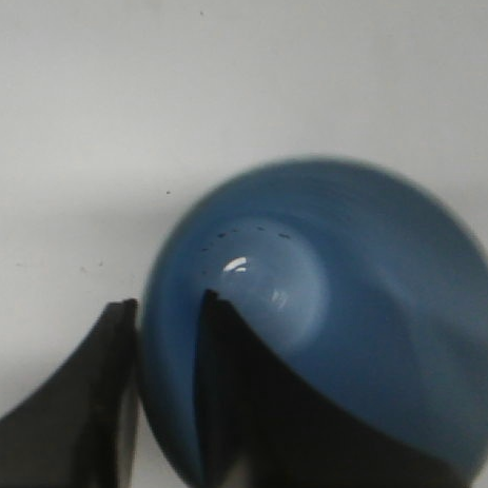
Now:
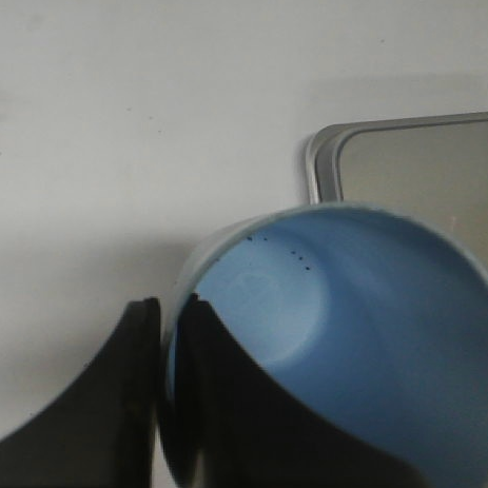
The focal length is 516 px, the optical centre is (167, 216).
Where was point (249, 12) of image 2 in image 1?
out of view
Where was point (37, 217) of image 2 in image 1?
[257, 109]
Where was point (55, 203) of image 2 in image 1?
[284, 90]
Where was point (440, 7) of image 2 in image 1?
out of view
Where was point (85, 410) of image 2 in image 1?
on the gripper
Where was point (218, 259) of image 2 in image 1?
moved
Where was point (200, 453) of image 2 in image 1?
on the gripper
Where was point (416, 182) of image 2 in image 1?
out of view
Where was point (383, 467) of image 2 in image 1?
on the gripper
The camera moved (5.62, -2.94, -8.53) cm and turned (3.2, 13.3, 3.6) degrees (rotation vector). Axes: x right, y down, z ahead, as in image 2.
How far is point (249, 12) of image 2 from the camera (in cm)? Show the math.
In image 1: out of view, so can't triangulate
Depth by eye ≈ 32.0 cm
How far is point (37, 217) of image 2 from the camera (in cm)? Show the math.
In image 1: (257, 109)
Lens distortion: small
With the camera's turn undone = (257, 109) rotated by (-3.2, -13.3, -3.6) degrees = (130, 138)
Parallax in x = 130 - 37 = 93 px
Pixels from centre = 130 - 167 = -37 px
Depth = (focal length · move right - pixels from centre · move ahead) / parallax = (516 · 5.62 - (-37) · (-8.53)) / 93 = (2899.92 - 315.61) / 93 = 2584.31 / 93 = 27.8 cm
